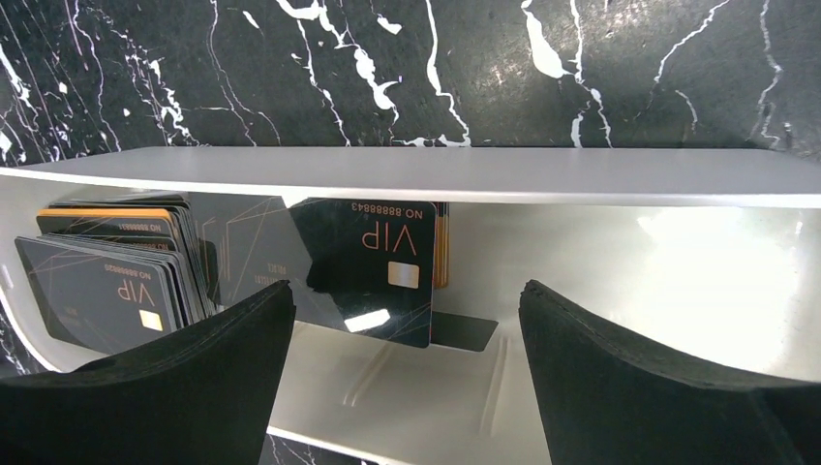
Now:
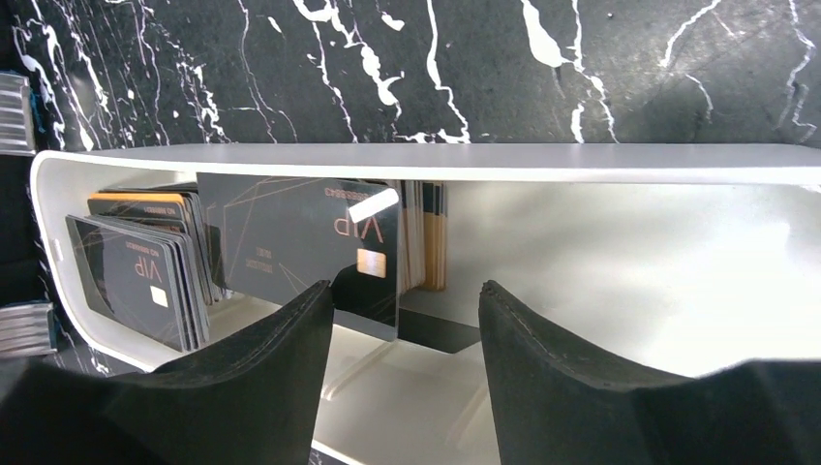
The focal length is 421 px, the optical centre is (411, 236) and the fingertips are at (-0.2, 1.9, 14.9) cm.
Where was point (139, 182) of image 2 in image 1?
[100, 193]
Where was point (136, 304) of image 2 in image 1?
[118, 330]
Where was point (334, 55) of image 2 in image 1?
[323, 56]
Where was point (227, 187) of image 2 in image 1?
[229, 204]
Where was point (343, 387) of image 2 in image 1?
[359, 388]
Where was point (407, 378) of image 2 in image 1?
[422, 373]
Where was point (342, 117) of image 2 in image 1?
[333, 120]
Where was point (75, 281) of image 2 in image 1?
[30, 309]
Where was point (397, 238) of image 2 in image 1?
[433, 250]
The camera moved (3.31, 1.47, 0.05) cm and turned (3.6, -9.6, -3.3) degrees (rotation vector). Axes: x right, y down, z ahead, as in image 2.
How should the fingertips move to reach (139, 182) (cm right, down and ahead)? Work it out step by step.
In image 1: (100, 193)
Lens distortion: small
Without the rotation = (100, 193) rotated by (-3.6, 9.6, 3.3) degrees = (201, 208)
Shift in x = 201 - 139 = 62 px
Pixels from centre = 201 - 411 = -210 px
Depth = (focal length · move right - pixels from centre · move ahead) / shift = (421 · 3.31 - (-210) · 0.05) / 62 = (1393.51 - (-10.5)) / 62 = 1404.01 / 62 = 22.6 cm
Right of the camera = (x - centre x) · depth / focal length = (139 - 411) · 22.6 / 421 = -14.6 cm
Down from the camera = (y - centre y) · depth / focal length = (182 - 236) · 22.6 / 421 = -2.9 cm
From the fingertips = (right, down, depth) - fingertips = (-14.6, -2.9, 22.6) - (-0.2, 1.9, 14.9) = (-14.4, -4.8, 7.7) cm
Is that point where the fingertips would close? no
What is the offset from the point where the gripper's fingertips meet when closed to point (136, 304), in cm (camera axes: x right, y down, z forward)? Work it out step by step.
In image 1: (118, 330)
Lens distortion: small
Without the rotation = (118, 330) rotated by (-3.6, 9.6, 3.3) degrees = (204, 334)
Shift in x = 204 - 136 = 68 px
Pixels from centre = 204 - 411 = -207 px
Depth = (focal length · move right - pixels from centre · move ahead) / shift = (421 · 3.31 - (-207) · 0.05) / 68 = (1393.51 - (-10.35)) / 68 = 1403.86 / 68 = 20.6 cm
Right of the camera ≈ -13.6 cm
Down from the camera ≈ 3.4 cm
From the fingertips = (right, down, depth) - fingertips = (-13.6, 3.4, 20.6) - (-0.2, 1.9, 14.9) = (-13.4, 1.5, 5.7) cm
Is that point where the fingertips would close? no
